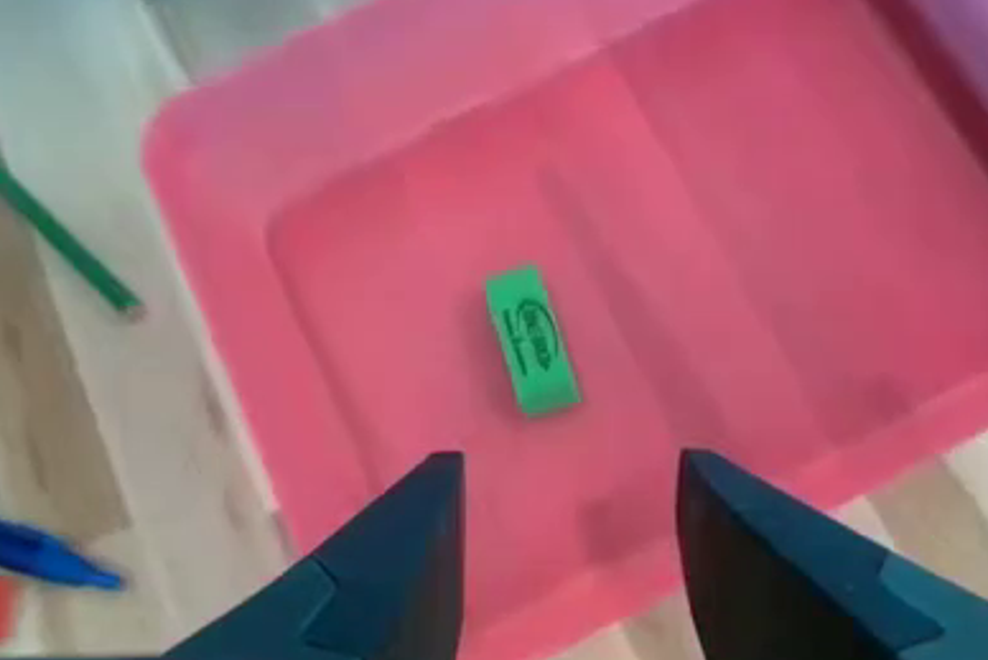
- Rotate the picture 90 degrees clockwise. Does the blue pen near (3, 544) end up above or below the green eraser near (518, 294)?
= above
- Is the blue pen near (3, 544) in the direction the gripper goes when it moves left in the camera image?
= yes
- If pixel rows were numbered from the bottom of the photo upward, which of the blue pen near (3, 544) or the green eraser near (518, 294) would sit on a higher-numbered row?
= the green eraser
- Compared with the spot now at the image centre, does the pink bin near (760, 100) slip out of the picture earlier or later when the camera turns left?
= earlier
